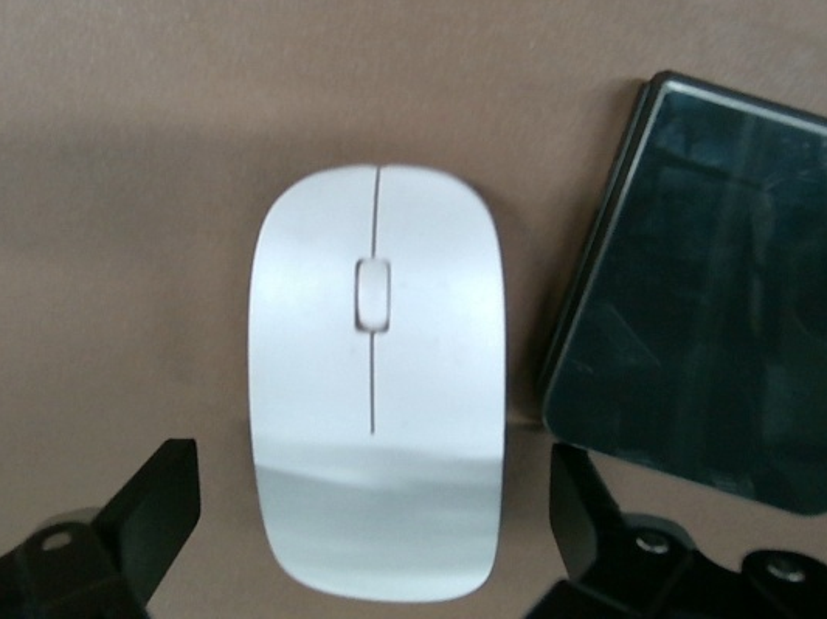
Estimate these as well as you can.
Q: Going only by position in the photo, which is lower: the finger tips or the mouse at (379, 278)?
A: the finger tips
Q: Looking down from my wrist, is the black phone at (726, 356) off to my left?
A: nope
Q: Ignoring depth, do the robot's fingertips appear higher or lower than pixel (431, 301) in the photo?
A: lower
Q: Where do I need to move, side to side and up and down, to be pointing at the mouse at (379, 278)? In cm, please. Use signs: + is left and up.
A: (-0.4, 6.1)
